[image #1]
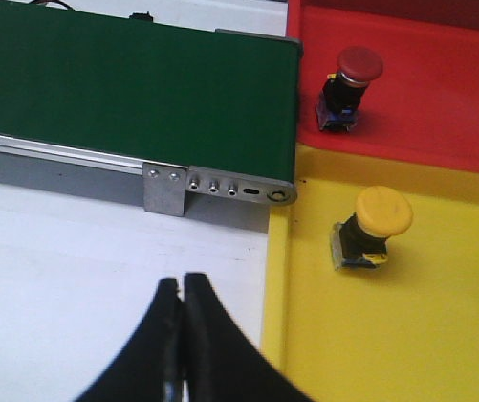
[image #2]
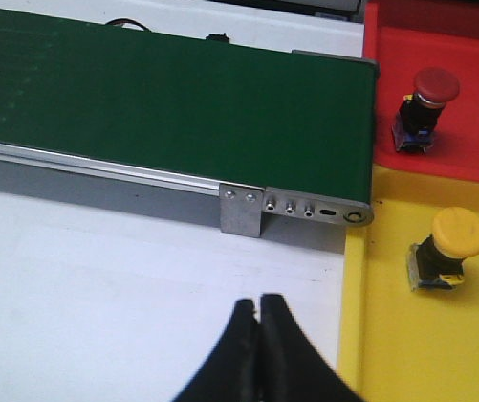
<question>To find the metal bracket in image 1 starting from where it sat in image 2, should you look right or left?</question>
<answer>Left</answer>
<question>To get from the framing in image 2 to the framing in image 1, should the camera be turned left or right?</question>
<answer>Right</answer>
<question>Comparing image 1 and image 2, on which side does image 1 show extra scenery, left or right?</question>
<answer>Right</answer>
